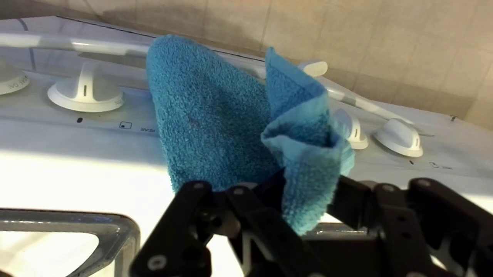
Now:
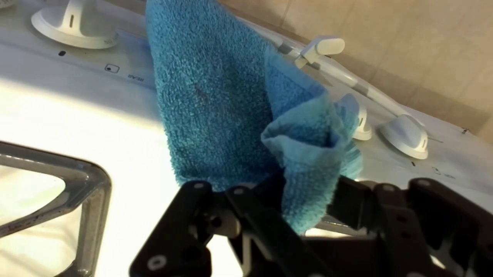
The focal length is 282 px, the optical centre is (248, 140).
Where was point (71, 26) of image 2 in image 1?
[85, 95]
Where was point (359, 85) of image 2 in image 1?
[347, 97]
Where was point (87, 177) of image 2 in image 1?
[118, 229]
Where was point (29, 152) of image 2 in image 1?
[63, 215]
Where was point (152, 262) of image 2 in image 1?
on the gripper
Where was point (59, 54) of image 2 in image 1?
[77, 121]
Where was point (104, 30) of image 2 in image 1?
[113, 92]
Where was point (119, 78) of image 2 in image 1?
[133, 133]
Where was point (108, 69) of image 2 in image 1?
[122, 126]
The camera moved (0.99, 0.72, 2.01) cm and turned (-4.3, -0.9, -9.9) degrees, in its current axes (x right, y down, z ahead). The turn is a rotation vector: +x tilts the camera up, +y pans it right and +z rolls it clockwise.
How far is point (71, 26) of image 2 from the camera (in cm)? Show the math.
In image 1: (85, 95)
Lens distortion: small
Without the rotation = (85, 95) rotated by (4.3, 0.9, 9.9) degrees = (100, 46)
Shift in x = 100 − 71 = 29 px
Pixels from centre = 100 − 248 = -148 px
Depth = (focal length × move right − pixels from centre × move ahead) ÷ shift = (282 × 0.99 − (-148) × 2.01) ÷ 29 = (279.18 − (-297.48)) ÷ 29 = 576.66 ÷ 29 = 19.9 cm
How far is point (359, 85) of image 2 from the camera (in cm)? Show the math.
In image 1: (347, 97)
Lens distortion: small
Without the rotation = (347, 97) rotated by (4.3, 0.9, 9.9) degrees = (361, 93)
Shift in y = 93 − 85 = 8 px, too small to triangulate
Depth by eye ≈ 36.0 cm
